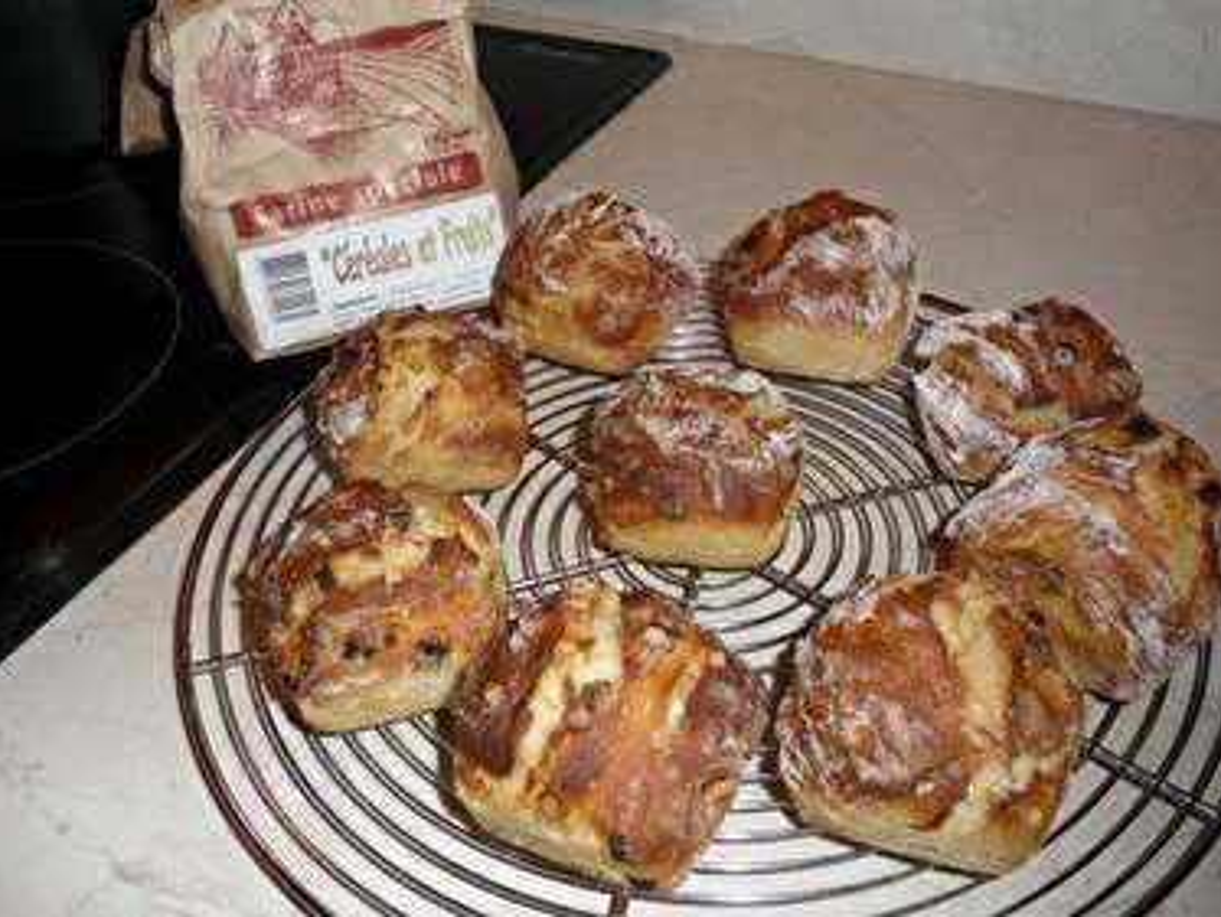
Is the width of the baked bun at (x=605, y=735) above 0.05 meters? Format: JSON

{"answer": true}

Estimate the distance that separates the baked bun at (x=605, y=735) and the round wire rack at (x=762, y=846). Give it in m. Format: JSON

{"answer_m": 0.065}

